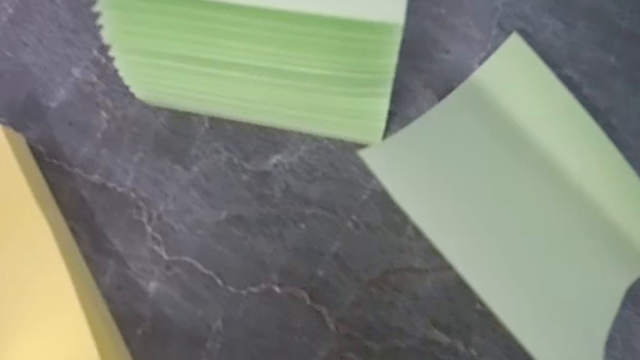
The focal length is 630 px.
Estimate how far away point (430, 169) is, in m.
0.132
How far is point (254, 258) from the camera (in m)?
0.132
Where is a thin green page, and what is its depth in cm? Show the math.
Position in the image: (508, 176)
Edge pixels: (480, 298), (632, 168)
Span in the image = sqrt((632 - 480)^2 + (298 - 168)^2) = 200 px
Real span ≈ 4.0 cm
Depth = focal length * real span / span in the image = 630 * 4.0 / 200 = 12.6 cm
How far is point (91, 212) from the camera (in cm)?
13.5
